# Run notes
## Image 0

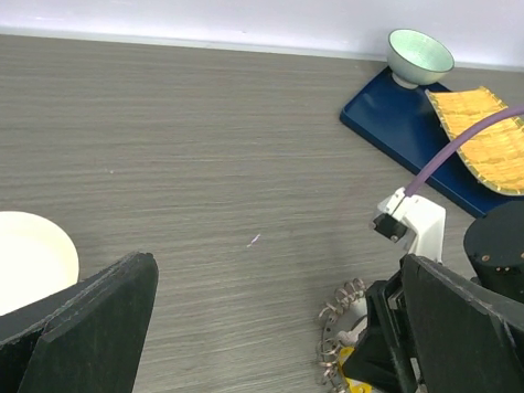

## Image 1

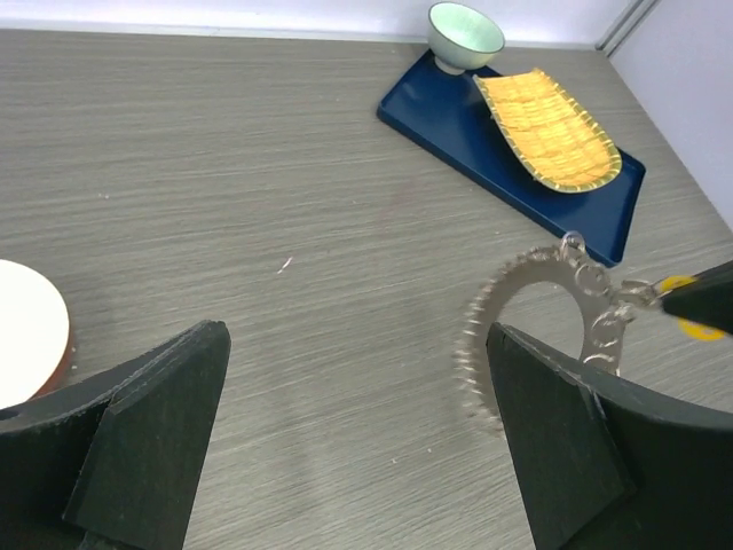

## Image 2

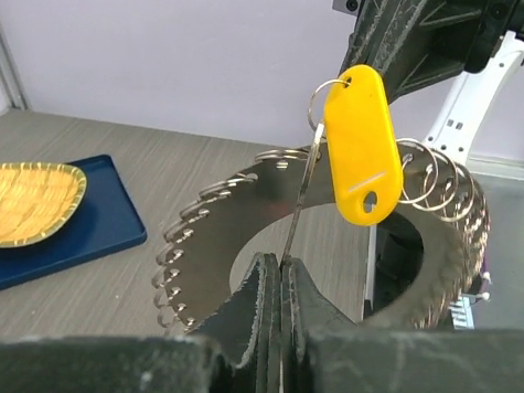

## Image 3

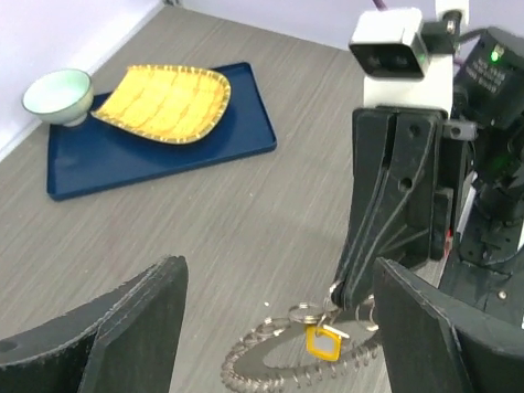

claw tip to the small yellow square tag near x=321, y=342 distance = 13.4 cm.
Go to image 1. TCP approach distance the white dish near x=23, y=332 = 8.1 cm.
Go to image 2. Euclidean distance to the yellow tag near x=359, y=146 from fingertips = 5.1 cm.
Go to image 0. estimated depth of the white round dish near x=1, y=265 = 34.9 cm.
